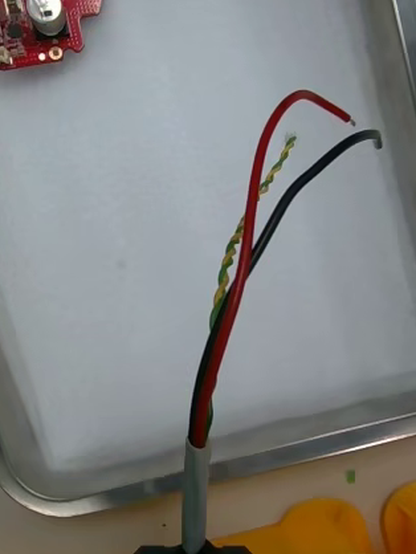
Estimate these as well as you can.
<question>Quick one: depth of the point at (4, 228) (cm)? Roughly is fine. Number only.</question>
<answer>27</answer>
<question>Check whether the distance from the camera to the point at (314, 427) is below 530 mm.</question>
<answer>yes</answer>
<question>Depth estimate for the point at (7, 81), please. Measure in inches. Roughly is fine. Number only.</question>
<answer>11</answer>
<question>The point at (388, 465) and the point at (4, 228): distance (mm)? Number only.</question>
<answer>248</answer>
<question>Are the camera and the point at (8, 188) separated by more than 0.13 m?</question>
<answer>yes</answer>
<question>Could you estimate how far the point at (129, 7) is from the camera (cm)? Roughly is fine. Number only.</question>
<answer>27</answer>
